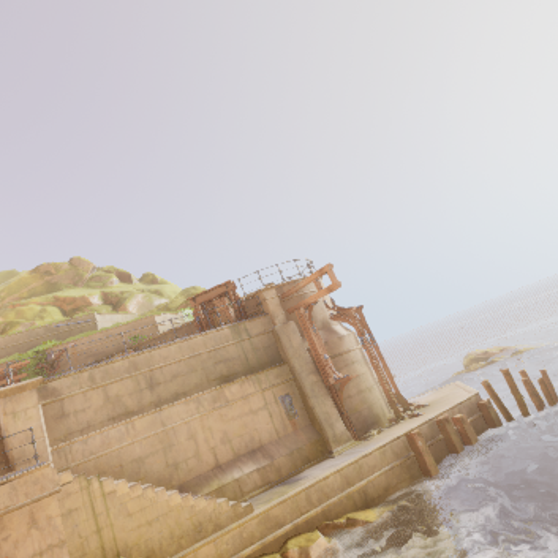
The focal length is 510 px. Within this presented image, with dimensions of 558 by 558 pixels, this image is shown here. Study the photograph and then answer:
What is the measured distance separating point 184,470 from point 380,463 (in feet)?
22.4

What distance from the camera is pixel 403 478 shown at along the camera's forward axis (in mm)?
20078

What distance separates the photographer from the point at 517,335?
75218mm

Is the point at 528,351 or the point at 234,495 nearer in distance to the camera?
the point at 234,495

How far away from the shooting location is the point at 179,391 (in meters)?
19.7

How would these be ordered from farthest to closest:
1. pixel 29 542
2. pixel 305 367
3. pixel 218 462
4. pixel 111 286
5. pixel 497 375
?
pixel 497 375
pixel 111 286
pixel 305 367
pixel 218 462
pixel 29 542

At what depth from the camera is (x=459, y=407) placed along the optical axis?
22.8 m

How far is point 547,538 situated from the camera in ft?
49.7

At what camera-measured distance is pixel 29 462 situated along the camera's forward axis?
1567cm

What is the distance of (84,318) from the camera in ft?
90.3

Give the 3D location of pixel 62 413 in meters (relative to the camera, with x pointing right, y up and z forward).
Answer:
(-7.43, -4.45, 17.20)

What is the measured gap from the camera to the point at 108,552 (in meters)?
14.2

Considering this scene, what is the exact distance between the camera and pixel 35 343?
85.1ft

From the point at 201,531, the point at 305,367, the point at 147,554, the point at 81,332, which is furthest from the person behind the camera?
the point at 81,332

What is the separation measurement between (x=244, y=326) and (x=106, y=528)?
381 inches

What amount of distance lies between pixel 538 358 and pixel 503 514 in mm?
31047

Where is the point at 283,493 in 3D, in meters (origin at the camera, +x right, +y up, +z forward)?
(-0.09, -6.73, 18.05)

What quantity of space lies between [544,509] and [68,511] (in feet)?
43.3

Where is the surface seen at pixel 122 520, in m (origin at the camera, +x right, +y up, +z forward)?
(-4.43, -6.46, 14.67)

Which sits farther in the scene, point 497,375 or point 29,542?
point 497,375

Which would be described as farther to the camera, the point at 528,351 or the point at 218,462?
the point at 528,351

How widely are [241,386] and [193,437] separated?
9.06 feet

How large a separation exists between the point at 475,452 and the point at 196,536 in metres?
11.4
